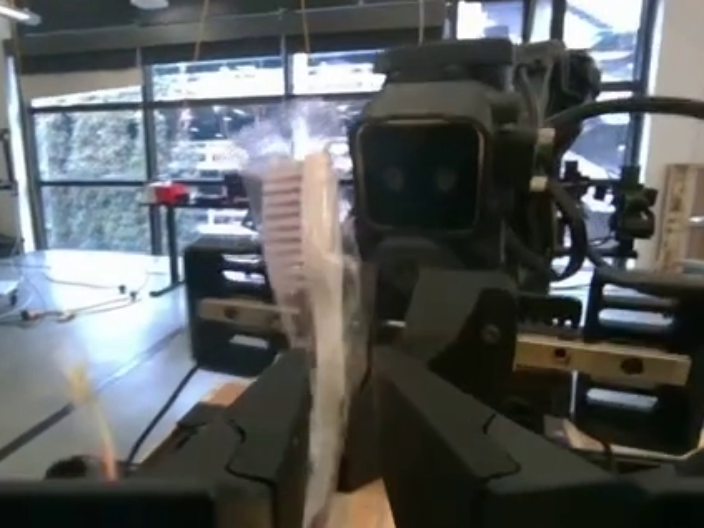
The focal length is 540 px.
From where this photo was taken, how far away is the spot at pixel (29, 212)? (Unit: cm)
495.2 cm.
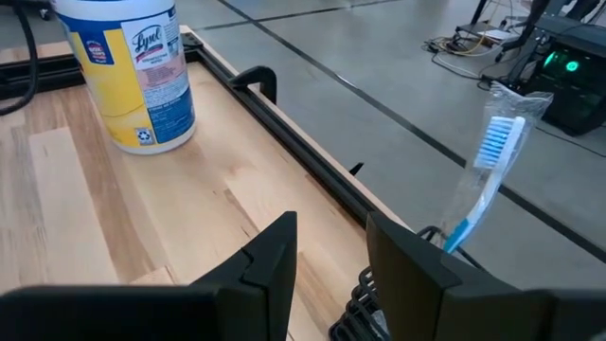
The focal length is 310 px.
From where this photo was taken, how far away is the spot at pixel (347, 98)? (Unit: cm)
216.4 cm.
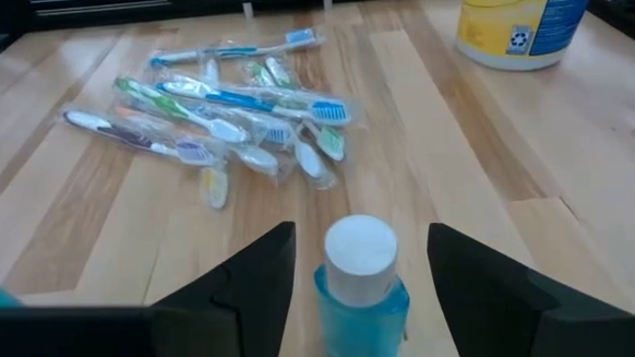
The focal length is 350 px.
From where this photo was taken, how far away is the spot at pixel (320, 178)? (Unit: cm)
24.8 cm.
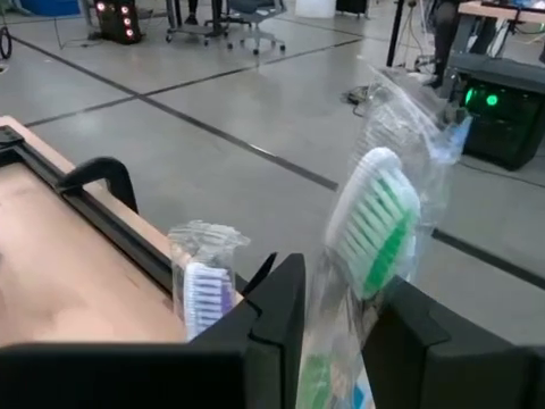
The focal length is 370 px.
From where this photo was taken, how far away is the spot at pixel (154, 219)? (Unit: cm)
176.6 cm.
